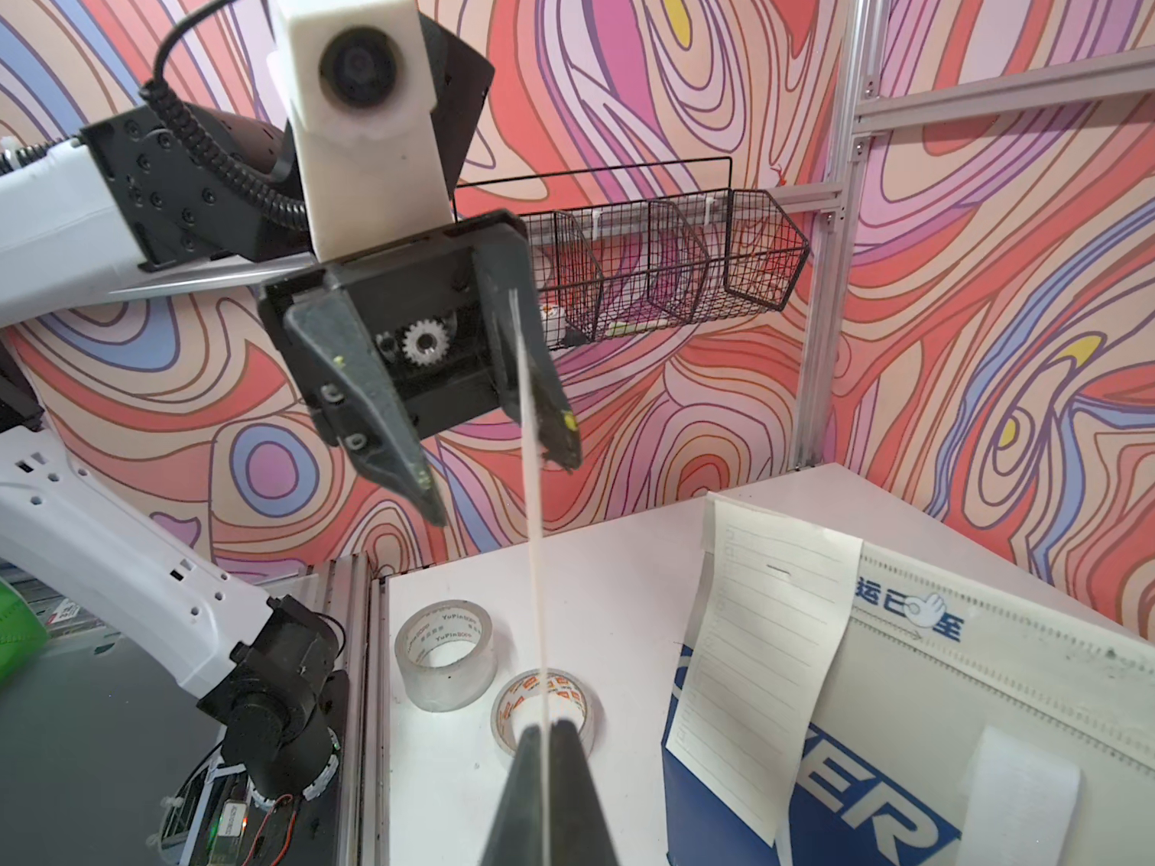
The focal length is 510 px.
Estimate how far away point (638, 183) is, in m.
0.652
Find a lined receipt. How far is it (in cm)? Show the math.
Position in the image: (786, 565)
Edge pixels: (689, 661), (821, 684)
Apparent size = √((821 - 689)² + (684 - 661)²) = 134 px
True size ≈ 7.0 cm
Distance from the camera = focal length × true size / apparent size = 510 × 7.0 / 134 = 26.6 cm
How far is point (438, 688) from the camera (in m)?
0.482
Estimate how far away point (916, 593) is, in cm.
22.2
